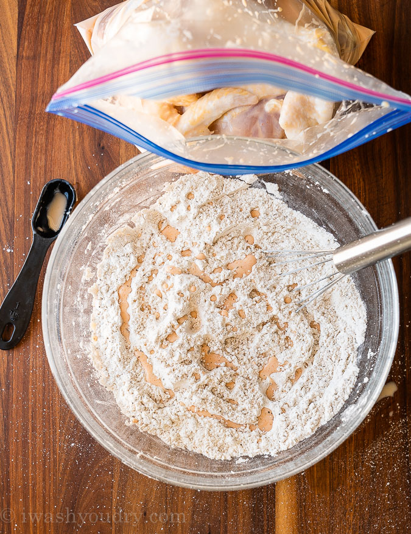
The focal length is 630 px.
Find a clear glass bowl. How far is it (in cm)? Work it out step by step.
Location: (78, 302)
Edge pixels: (42, 309), (395, 343)
Size in the image = sqrt((395 - 42)^2 + (343 - 309)^2) = 355 px
Physical size: about 25.8 cm
Distance = focal length * physical size / size in the image = 630 * 25.8 / 355 = 45.8 cm
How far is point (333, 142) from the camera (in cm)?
38.1
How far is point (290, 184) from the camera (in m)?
0.460
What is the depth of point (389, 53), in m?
0.461
